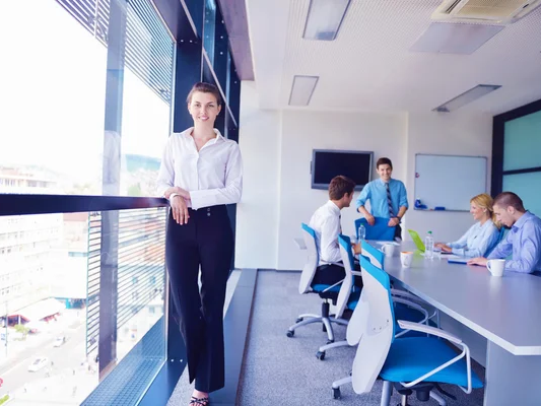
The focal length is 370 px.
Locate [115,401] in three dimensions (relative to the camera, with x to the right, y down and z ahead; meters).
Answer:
(-0.74, 0.94, 1.79)

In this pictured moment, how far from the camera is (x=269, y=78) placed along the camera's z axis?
4.85m

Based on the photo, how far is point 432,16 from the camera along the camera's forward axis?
308cm

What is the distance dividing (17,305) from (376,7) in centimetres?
313

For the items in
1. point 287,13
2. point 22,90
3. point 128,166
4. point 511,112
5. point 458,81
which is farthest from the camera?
point 511,112

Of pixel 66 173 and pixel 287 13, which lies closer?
pixel 66 173

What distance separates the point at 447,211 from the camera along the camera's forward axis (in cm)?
619

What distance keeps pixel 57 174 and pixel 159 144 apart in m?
1.13

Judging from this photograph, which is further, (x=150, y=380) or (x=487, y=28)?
(x=487, y=28)

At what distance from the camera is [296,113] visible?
6.30 m

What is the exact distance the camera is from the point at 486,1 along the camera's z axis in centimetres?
278

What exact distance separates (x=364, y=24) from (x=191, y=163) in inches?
92.4

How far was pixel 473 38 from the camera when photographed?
3.42 m

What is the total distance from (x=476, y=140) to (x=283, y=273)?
396 cm

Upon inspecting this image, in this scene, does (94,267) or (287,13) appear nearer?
(94,267)

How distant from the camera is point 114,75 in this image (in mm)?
1804

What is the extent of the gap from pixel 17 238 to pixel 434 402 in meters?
2.36

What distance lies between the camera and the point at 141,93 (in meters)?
2.12

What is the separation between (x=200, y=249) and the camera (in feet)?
6.05

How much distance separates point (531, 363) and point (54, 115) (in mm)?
2104

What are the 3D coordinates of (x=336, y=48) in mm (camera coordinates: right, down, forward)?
(681, -1593, 3823)

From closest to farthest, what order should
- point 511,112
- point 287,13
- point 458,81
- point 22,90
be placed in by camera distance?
1. point 22,90
2. point 287,13
3. point 458,81
4. point 511,112

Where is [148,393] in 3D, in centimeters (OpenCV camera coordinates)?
(-68, 106, 210)
